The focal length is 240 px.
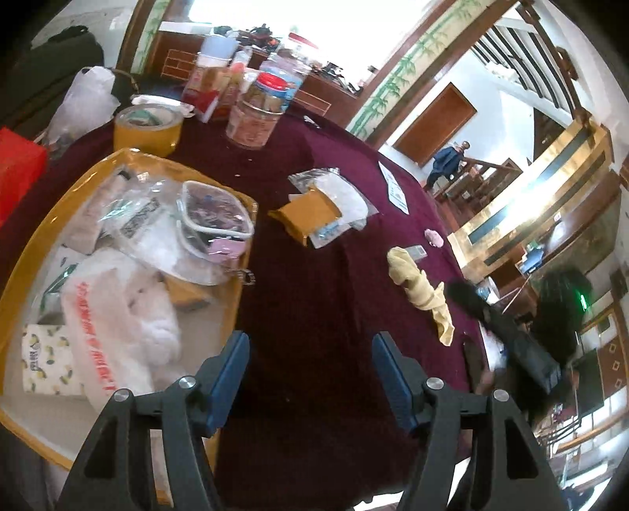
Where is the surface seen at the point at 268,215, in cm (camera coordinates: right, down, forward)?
(-5.6, -7.2, 30.9)

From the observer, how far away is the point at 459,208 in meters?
2.966

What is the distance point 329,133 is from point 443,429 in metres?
0.732

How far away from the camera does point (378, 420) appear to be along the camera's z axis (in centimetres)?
22.3

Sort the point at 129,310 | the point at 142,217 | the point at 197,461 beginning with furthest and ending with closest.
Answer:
the point at 142,217 > the point at 129,310 > the point at 197,461

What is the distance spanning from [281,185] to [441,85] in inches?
193.77

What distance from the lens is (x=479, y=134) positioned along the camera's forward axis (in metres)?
3.354

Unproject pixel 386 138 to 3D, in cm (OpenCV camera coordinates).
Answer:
(44.5, -77.6, 122.5)

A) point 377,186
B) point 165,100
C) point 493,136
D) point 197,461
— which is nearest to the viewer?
point 197,461

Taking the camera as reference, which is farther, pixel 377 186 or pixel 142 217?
pixel 377 186

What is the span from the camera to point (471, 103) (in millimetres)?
3070

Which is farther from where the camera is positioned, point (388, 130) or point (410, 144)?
point (410, 144)

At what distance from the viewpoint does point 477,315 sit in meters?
0.141

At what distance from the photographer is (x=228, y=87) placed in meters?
0.315

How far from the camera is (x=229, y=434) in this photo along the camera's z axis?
15.0 centimetres

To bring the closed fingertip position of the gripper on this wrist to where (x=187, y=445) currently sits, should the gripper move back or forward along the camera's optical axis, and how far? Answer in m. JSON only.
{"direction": "back", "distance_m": 0.085}

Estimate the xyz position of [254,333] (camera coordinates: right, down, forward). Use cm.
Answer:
(-5.2, 5.9, 21.3)

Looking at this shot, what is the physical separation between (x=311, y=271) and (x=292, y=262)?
0.027m

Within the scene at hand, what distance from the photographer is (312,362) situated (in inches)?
8.91

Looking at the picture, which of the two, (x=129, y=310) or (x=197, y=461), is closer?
(x=197, y=461)

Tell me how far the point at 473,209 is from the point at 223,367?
374.1cm

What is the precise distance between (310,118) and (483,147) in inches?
190.52

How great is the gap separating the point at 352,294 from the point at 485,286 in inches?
97.58

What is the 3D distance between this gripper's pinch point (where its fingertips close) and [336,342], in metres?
0.135

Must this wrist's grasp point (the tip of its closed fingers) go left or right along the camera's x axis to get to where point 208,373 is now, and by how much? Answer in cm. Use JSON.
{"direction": "left", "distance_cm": 3.8}

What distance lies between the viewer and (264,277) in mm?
254

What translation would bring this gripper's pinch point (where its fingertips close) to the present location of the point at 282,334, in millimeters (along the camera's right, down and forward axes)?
(-28, 28, 97)
